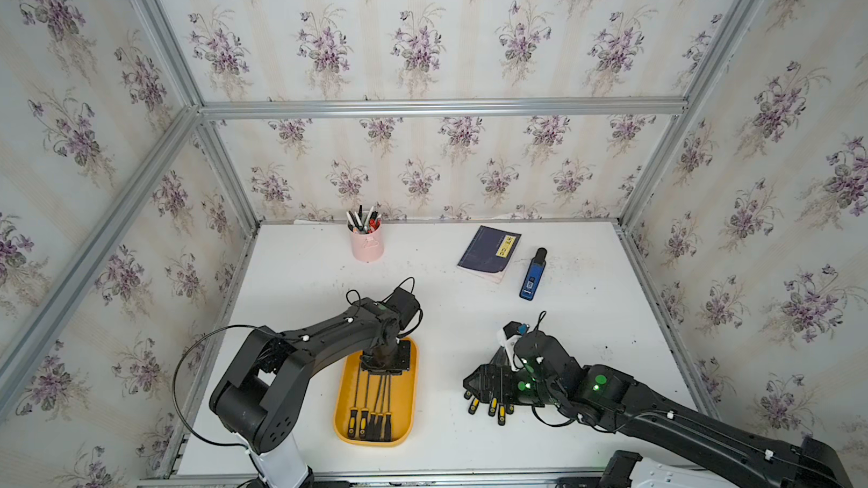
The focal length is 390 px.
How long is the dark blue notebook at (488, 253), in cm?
19.2
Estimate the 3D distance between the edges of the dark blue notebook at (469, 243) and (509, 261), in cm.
12.8
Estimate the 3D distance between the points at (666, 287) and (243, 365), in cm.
108.6
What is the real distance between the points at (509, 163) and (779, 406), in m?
0.80
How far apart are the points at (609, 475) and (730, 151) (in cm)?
73.0
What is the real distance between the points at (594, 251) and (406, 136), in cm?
64.8
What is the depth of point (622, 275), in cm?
111.9
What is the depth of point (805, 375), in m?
0.71
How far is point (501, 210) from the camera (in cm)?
125.0
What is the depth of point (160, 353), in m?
0.83
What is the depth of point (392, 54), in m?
0.90
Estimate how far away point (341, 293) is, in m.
1.07
